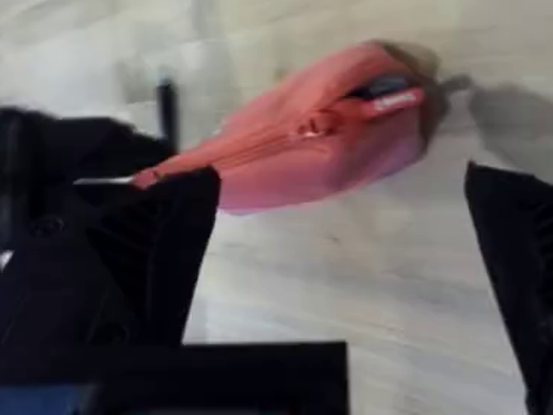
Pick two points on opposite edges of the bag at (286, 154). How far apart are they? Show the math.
Actual span ≈ 6.8 cm
Opposite edges: (263, 95), (304, 201)
Span in the image = √((304 - 263)² + (201 - 95)²) = 114 px
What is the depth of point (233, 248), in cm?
49.5
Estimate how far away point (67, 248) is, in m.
0.132
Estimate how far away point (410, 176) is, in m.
0.350
